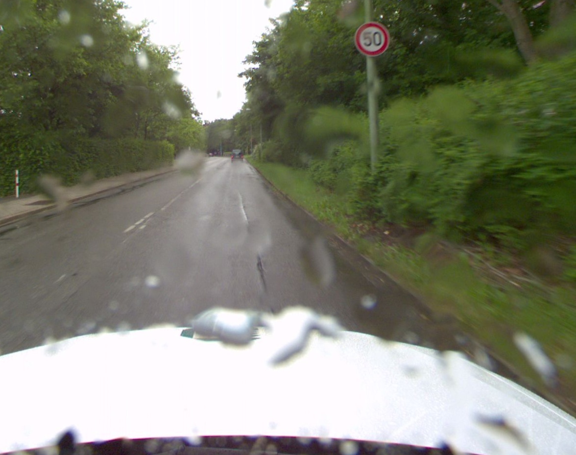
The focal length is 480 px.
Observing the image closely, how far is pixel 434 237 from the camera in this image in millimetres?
6793

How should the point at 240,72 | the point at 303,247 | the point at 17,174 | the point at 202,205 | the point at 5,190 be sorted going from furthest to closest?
the point at 240,72 > the point at 5,190 > the point at 17,174 > the point at 202,205 > the point at 303,247

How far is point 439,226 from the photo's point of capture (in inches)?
248

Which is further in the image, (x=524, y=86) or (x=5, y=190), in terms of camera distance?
(x=5, y=190)

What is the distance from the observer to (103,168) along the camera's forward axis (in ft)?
84.3

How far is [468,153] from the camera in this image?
16.7ft

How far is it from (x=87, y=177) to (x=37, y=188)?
16.8 feet

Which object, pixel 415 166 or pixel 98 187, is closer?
pixel 415 166

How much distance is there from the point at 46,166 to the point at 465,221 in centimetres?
1683

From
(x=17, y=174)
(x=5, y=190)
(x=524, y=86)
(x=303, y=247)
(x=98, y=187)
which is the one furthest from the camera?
(x=98, y=187)

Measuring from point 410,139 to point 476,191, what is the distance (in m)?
2.59

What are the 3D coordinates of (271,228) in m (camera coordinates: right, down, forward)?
(-0.40, 0.00, 9.23)

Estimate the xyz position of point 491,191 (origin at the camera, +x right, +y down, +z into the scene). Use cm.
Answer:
(199, -40, 520)

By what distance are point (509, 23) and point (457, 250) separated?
13.7m

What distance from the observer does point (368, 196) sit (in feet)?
27.5

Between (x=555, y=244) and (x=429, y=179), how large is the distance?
1996 millimetres

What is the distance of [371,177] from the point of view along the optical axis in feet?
27.4

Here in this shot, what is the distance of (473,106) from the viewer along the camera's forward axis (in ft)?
20.9

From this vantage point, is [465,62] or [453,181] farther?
[465,62]

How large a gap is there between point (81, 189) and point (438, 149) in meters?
16.1

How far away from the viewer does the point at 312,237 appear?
8.48 m

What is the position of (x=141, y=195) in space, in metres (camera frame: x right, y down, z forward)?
(-5.34, -1.13, 16.53)

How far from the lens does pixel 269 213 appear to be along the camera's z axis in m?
11.4
